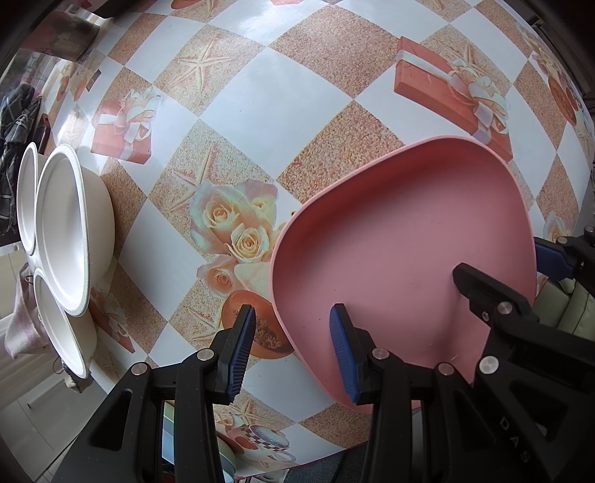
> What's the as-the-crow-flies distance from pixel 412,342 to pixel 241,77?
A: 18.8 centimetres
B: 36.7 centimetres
A
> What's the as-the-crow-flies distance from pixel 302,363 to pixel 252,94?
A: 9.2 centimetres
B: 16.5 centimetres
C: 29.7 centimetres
B
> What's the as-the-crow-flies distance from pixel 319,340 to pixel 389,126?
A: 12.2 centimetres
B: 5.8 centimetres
A
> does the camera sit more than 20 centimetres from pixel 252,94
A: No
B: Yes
A
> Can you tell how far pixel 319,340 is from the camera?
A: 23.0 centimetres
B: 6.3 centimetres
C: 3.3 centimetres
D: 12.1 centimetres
D
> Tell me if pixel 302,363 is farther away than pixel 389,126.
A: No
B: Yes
B
